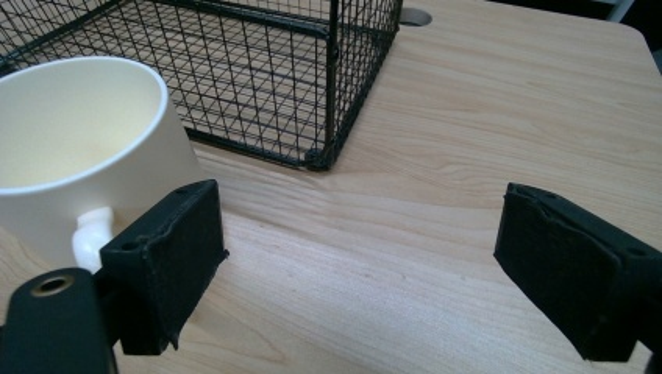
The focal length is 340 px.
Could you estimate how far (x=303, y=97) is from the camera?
277mm

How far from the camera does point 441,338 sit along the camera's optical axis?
167mm

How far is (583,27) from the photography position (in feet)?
1.250

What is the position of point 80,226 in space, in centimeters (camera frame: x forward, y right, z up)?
(11.6, -8.6, -1.4)

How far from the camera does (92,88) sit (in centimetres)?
16.4

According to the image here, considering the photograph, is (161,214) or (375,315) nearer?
(161,214)

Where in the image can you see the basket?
(258,70)

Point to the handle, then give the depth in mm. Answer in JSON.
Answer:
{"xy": [92, 234], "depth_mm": 111}

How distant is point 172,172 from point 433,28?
1.094ft

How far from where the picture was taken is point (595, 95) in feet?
0.981

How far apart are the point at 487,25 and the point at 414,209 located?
28.1 centimetres

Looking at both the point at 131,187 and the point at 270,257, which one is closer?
the point at 131,187

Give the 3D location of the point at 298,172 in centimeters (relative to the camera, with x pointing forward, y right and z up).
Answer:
(23.4, -2.2, 1.0)

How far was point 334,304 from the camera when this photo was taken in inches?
6.97

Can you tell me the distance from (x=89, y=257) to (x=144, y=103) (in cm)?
9.1

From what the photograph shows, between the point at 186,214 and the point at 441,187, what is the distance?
7.39 inches

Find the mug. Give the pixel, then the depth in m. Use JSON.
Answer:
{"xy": [77, 147], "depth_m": 0.177}

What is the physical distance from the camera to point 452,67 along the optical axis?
32.1 centimetres

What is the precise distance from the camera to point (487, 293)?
0.183m

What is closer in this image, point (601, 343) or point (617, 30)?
point (601, 343)
